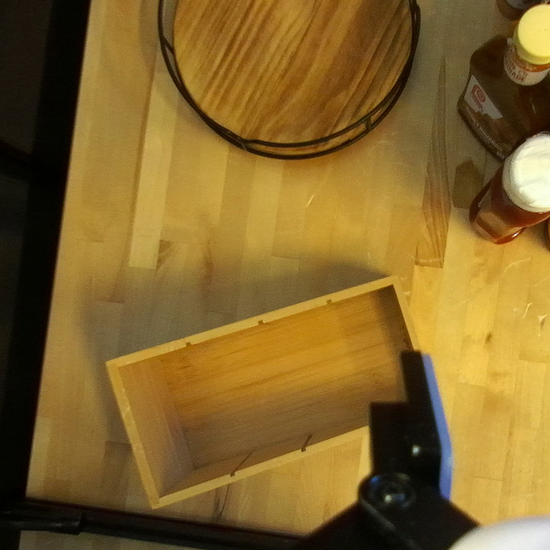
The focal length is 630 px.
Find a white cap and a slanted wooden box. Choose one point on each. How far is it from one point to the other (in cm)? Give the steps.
White cap: at (541, 165), depth ≈ 46.5 cm
Slanted wooden box: at (242, 396), depth ≈ 61.4 cm
Offset across the image ≈ 31.0 cm
Depth offset = 61.4 − 46.5 = 14.9 cm
Distance = √(offset across the image² + depth offset²) = √(31.0² + 14.9²) = 34.4 cm
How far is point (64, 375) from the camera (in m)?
0.63
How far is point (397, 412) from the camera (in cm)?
13.3
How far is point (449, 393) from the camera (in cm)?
61.5
